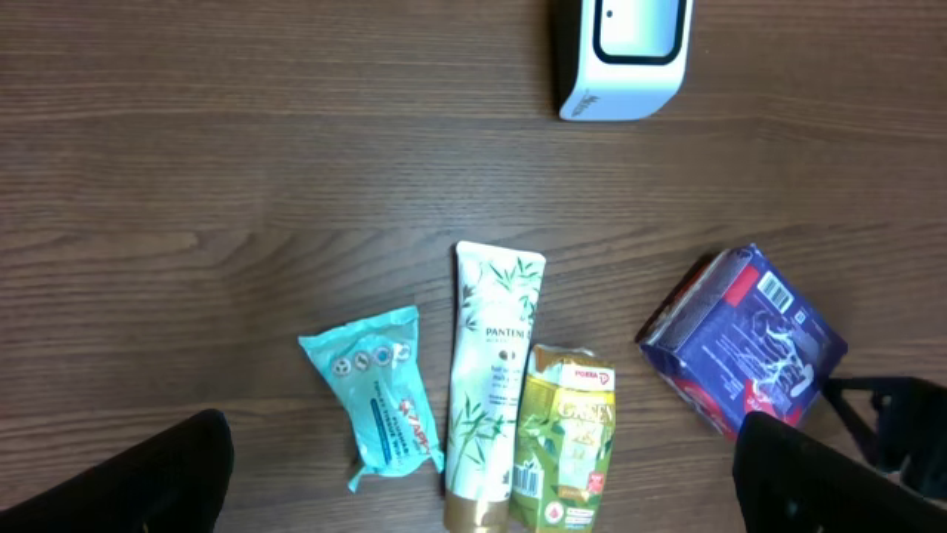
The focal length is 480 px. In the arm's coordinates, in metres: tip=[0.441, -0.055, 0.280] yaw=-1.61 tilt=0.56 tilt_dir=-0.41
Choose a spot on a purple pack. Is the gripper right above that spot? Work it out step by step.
Purple pack: pixel (742, 347)
Going straight down, the gripper lands at: (392, 333)
Gap right in the image ≈ 0.266 m
Gap up in the image ≈ -0.008 m
Image right, in the arm's axes = (cos(yaw), sin(yaw)) = (cos(-1.61), sin(-1.61)) = (-0.039, -0.999)
Image up, in the arm's axes = (-sin(yaw), cos(yaw)) = (0.999, -0.039)
Move = gap right × image right + gap up × image up = 0.266 × (-0.039, -0.999) + (-0.008) × (0.999, -0.039) = (-0.018, -0.265) m
New position = tip + move = (0.441, -0.055) + (-0.018, -0.265) = (0.423, -0.320) m
Length of the move = √((-0.018)² + (-0.265)²) = 0.266 m
Lined up (within 0.02 m)? 0.266 ≥ 0.02, so no
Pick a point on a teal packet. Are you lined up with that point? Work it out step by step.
Teal packet: pixel (363, 354)
Going straight down, the gripper lands at: (392, 333)
Gap right in the image ≈ -0.020 m
Gap up in the image ≈ -0.014 m
Image right, in the arm's axes = (cos(yaw), sin(yaw)) = (cos(-1.61), sin(-1.61)) = (-0.039, -0.999)
Image up, in the arm's axes = (-sin(yaw), cos(yaw)) = (0.999, -0.039)
Move = gap right × image right + gap up × image up = -0.020 × (-0.039, -0.999) + (-0.014) × (0.999, -0.039) = (-0.013, 0.021) m
New position = tip + move = (0.441, -0.055) + (-0.013, 0.021) = (0.428, -0.034) m
Length of the move = √((-0.013)² + 0.021²) = 0.025 m
Lined up (within 0.02 m)? 0.025 ≥ 0.02, so no
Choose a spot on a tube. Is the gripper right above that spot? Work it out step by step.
Tube: pixel (497, 271)
Going straight down, the gripper lands at: (392, 333)
Gap right in the image ≈ 0.080 m
Gap up in the image ≈ 0.048 m
Image right, in the arm's axes = (cos(yaw), sin(yaw)) = (cos(-1.61), sin(-1.61)) = (-0.039, -0.999)
Image up, in the arm's axes = (-sin(yaw), cos(yaw)) = (0.999, -0.039)
Move = gap right × image right + gap up × image up = 0.080 × (-0.039, -0.999) + 0.048 × (0.999, -0.039) = (0.045, -0.082) m
New position = tip + move = (0.441, -0.055) + (0.045, -0.082) = (0.486, -0.137) m
Length of the move = √(0.045² + (-0.082)²) = 0.094 m
Lined up (within 0.02 m)? 0.094 ≥ 0.02, so no
